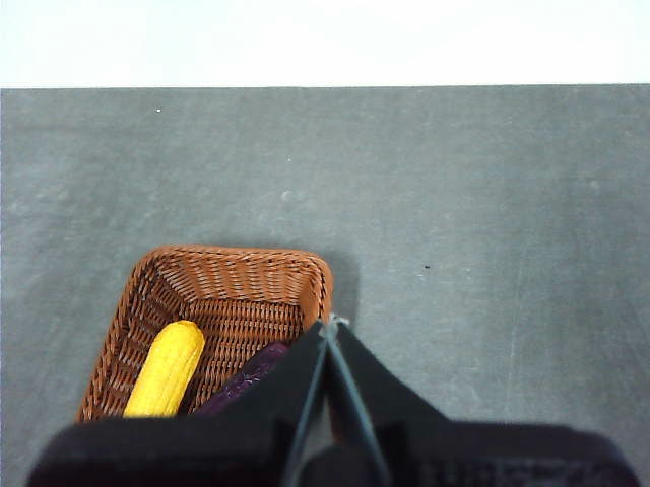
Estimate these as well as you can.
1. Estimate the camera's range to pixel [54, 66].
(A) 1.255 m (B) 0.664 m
(B) 0.664 m
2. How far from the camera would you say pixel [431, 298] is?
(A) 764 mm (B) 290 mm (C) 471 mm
(C) 471 mm
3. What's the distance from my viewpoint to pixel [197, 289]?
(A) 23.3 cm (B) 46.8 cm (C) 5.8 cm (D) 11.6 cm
(B) 46.8 cm
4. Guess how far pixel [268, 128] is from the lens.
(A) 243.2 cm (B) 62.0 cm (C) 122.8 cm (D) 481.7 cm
(B) 62.0 cm
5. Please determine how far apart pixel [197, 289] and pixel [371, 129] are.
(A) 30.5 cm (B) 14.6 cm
(A) 30.5 cm
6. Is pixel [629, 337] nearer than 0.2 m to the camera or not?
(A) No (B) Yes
(A) No
